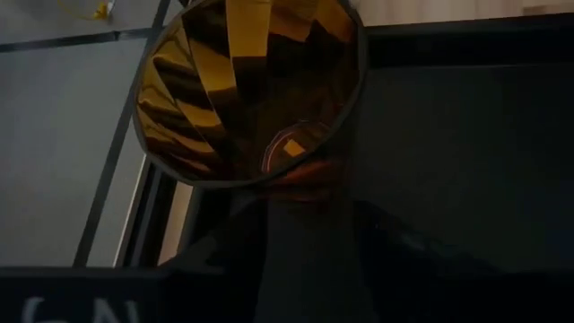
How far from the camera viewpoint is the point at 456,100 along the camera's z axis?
0.160 meters

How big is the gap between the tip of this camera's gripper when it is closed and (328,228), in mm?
51

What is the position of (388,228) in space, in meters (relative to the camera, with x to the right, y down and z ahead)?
(0.028, 0.018, 0.080)

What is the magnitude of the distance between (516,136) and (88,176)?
60.30 inches

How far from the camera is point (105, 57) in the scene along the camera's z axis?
4.875 ft

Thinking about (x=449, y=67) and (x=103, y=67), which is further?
(x=103, y=67)

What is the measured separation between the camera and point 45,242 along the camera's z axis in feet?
4.097

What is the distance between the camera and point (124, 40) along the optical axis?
4.893 ft

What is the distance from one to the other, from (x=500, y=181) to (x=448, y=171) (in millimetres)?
24

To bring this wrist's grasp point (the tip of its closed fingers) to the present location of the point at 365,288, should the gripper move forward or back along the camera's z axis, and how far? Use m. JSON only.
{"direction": "forward", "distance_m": 0.035}

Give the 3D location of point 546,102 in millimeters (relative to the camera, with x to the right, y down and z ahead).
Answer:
(134, -32, 149)

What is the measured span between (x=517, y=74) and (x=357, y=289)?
0.470 feet

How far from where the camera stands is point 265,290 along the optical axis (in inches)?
6.15

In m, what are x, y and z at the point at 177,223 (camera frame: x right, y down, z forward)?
(-0.073, 0.039, 0.189)

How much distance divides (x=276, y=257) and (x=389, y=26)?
0.502ft

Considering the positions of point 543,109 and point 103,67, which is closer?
point 543,109

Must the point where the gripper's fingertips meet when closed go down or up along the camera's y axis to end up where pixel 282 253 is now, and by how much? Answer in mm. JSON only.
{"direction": "down", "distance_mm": 30}

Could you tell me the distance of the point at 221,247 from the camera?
0.067m

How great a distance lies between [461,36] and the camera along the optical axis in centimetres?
16.0

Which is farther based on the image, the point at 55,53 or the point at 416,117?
the point at 55,53

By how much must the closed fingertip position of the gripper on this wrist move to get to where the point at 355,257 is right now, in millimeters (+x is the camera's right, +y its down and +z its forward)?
(24, 29, 40)

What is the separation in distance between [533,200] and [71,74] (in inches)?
76.10

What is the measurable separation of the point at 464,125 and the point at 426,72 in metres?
0.038

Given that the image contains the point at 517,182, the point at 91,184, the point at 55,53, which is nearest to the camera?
the point at 517,182

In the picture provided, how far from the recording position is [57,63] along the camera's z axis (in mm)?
1569

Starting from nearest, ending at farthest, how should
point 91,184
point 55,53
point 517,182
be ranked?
point 517,182, point 91,184, point 55,53

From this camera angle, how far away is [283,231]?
16.3cm
